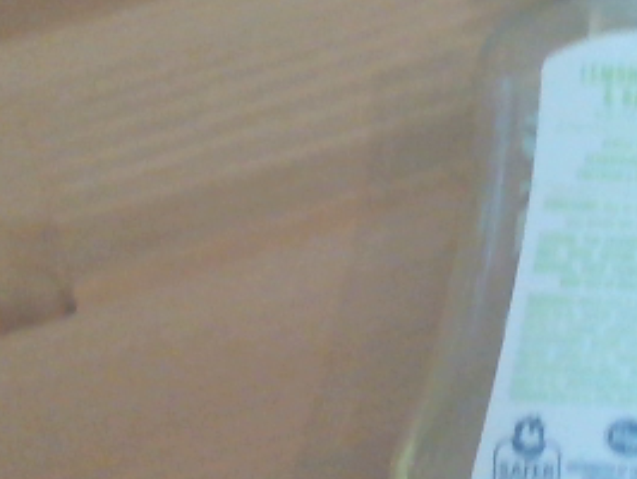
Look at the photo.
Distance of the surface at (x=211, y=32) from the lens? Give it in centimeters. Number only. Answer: 29.3
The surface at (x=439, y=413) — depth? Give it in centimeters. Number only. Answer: 24.7
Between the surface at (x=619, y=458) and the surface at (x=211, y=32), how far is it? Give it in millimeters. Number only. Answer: 120
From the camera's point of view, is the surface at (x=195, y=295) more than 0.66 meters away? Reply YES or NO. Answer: NO
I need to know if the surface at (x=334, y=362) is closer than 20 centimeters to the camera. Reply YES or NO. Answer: NO
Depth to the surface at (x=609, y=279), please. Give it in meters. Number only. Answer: 0.238
